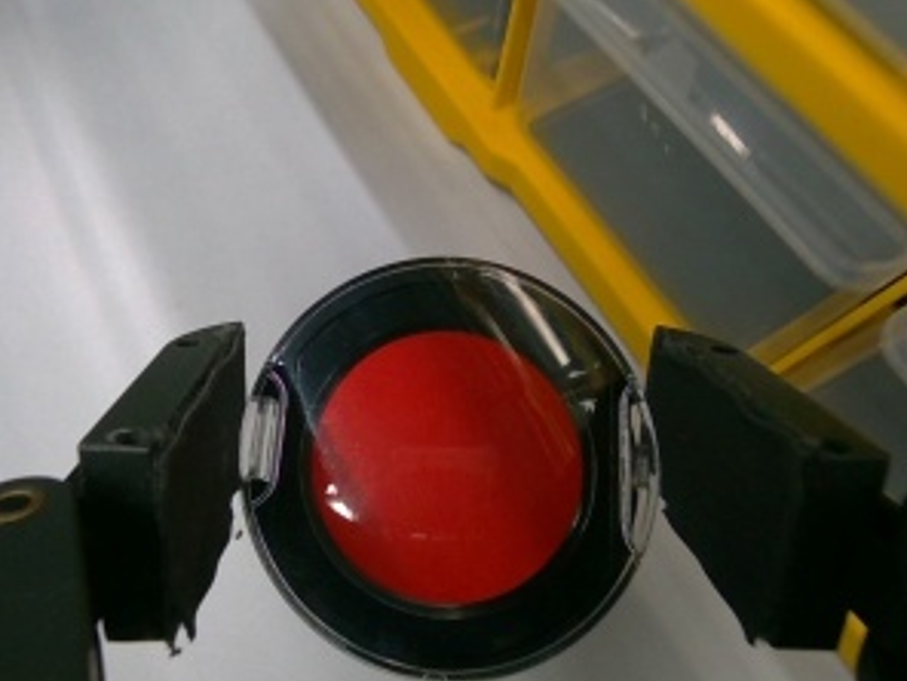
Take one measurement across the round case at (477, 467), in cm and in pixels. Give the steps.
Actual size: about 5.1 cm
Edge pixels: (243, 467), (657, 467)
Size in the image = 657 - 243 = 414 px
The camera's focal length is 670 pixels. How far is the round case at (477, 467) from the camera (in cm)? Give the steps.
Depth = focal length * actual size / size in the image = 670 * 5.1 / 414 = 8.3 cm
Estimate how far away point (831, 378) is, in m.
0.16
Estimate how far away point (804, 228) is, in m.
0.13
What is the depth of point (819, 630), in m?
0.07
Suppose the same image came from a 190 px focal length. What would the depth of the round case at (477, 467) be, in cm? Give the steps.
Depth = focal length * actual size / size in the image = 190 * 5.1 / 414 = 2.3 cm
